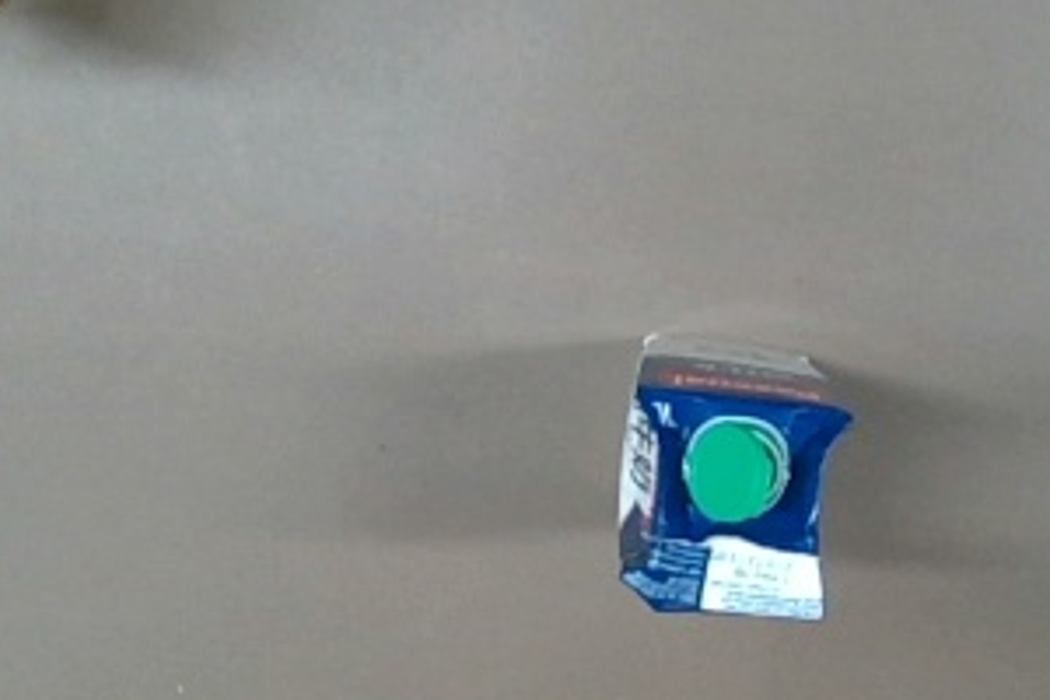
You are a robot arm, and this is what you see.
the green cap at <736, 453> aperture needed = 3.3 centimeters
